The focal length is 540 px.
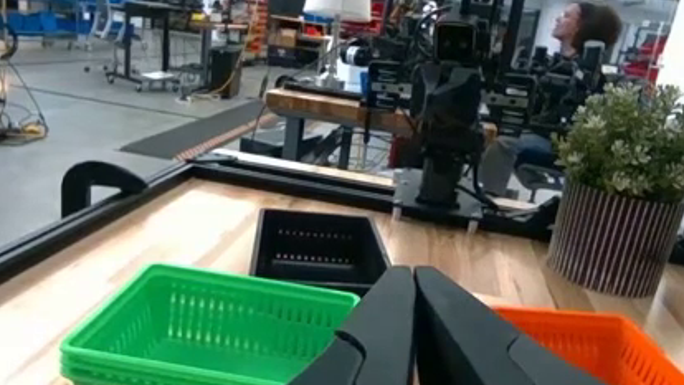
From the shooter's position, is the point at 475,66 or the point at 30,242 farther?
the point at 475,66

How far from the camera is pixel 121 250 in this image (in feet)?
1.826

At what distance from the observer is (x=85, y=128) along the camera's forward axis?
4.085 metres

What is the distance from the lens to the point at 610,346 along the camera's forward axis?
387 millimetres

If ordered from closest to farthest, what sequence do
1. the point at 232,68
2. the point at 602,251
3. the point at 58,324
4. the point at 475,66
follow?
the point at 58,324, the point at 602,251, the point at 475,66, the point at 232,68

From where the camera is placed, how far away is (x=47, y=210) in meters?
2.653

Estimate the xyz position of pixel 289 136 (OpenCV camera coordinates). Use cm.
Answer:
(-18.2, -20.0, 192.7)

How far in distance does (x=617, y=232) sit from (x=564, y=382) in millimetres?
582

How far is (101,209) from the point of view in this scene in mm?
617

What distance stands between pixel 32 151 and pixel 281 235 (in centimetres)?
349.2

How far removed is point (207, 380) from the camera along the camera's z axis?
11.37 inches

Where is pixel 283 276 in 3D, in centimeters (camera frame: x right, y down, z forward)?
(-5.6, 8.2, 52.6)

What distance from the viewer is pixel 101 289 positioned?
1.570 ft

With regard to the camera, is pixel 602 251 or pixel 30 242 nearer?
pixel 30 242

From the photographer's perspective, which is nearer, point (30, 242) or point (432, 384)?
point (432, 384)

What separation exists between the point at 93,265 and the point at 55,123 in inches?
162.25

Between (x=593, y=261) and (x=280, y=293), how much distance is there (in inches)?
15.34

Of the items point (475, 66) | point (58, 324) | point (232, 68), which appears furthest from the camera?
point (232, 68)

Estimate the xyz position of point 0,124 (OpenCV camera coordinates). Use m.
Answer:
(-2.224, -0.442, 3.598)

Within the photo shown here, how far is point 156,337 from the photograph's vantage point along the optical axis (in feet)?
1.265

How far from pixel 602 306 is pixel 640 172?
149 mm

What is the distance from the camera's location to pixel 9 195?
2.774 metres

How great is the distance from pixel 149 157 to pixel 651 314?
3.368 meters
